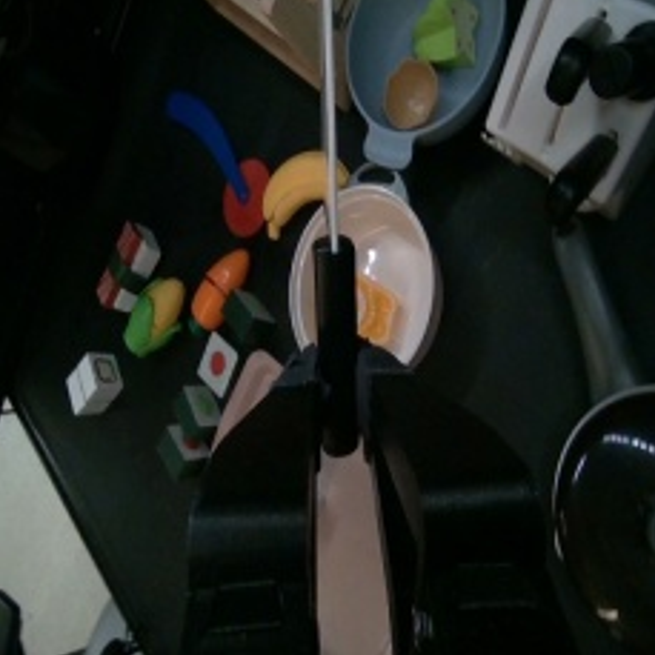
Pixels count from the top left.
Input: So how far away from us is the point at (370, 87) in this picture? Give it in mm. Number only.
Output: 367
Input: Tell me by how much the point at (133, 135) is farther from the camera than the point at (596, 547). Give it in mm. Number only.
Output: 286
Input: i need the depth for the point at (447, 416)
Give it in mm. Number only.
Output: 95
